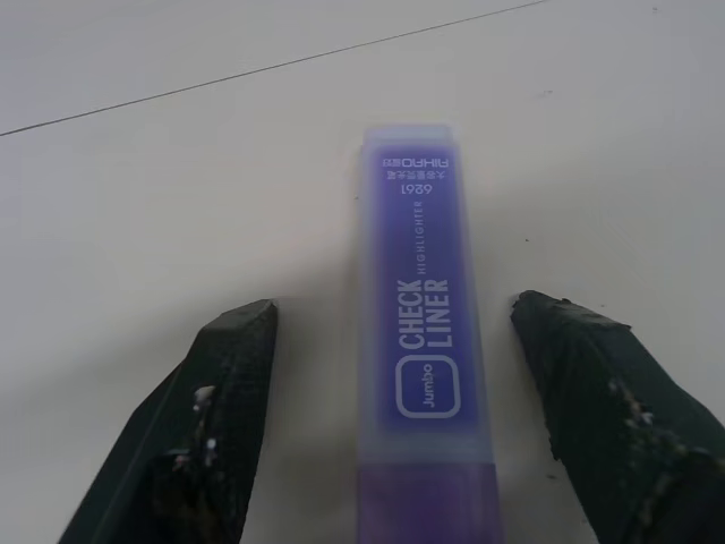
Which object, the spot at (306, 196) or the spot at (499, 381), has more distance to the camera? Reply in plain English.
The spot at (306, 196) lies farther out.
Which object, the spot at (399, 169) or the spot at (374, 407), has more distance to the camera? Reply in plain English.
The spot at (399, 169) lies farther out.
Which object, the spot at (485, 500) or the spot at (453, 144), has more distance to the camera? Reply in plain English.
The spot at (453, 144) lies farther out.
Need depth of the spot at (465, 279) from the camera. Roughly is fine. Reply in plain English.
It's roughly 4 inches from the lens.
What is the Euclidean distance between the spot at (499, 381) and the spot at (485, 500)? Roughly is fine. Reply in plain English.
Somewhere around 1 inch.
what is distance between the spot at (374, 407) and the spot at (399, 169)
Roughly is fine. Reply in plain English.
Approximately 2 inches.
